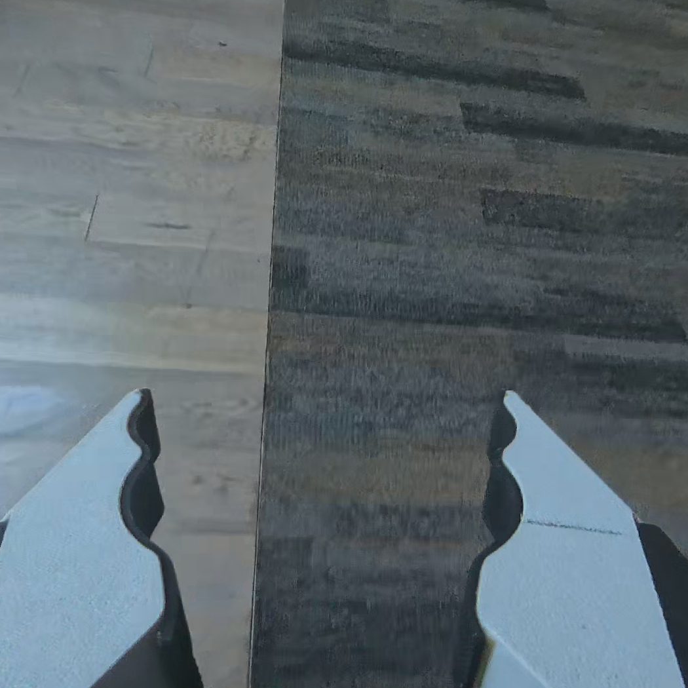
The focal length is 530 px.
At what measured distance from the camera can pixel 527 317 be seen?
51.35 inches

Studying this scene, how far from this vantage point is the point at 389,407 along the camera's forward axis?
1078 millimetres

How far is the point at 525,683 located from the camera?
0.194ft

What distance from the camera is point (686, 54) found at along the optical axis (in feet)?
7.57

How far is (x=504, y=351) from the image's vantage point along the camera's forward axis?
122.2 cm

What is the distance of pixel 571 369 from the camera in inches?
48.17
